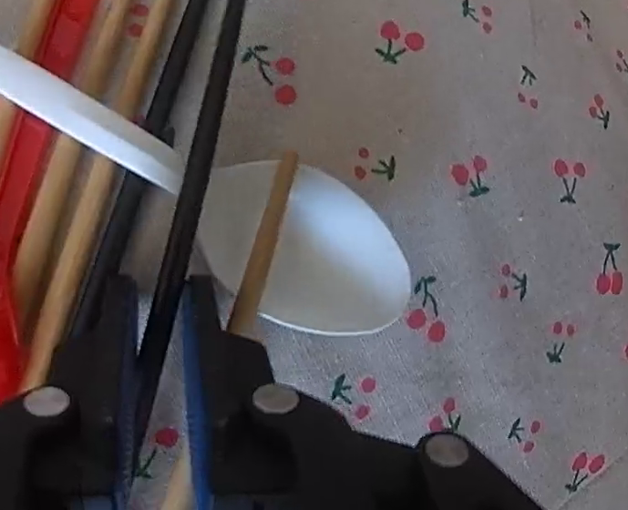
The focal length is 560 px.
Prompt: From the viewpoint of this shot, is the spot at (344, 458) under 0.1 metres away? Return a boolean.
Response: true

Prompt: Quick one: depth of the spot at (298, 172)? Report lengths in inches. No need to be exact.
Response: 5 inches

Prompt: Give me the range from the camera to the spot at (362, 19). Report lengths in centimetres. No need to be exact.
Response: 15 centimetres

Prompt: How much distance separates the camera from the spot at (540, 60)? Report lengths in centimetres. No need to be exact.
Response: 18 centimetres

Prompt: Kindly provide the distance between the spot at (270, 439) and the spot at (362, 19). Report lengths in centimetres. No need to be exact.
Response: 12 centimetres

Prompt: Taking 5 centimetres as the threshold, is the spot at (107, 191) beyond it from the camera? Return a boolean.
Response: true

